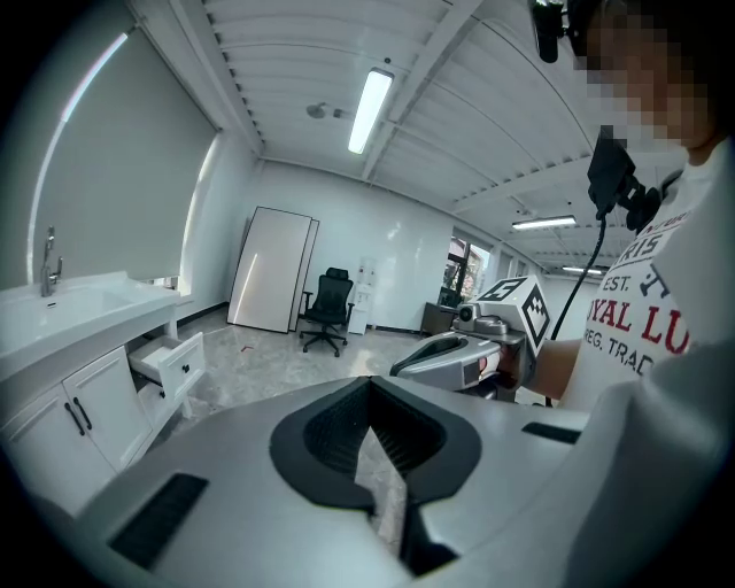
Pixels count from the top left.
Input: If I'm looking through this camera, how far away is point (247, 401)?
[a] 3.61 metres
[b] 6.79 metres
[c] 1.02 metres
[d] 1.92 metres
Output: c
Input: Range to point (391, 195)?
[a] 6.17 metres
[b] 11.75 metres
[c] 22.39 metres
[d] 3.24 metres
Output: d
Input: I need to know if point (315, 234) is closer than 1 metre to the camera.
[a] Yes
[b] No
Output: b
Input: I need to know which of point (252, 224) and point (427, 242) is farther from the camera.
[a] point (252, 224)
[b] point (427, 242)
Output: b
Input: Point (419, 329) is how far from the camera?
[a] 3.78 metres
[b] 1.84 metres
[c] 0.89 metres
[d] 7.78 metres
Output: a
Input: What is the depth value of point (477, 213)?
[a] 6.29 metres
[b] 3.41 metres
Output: b
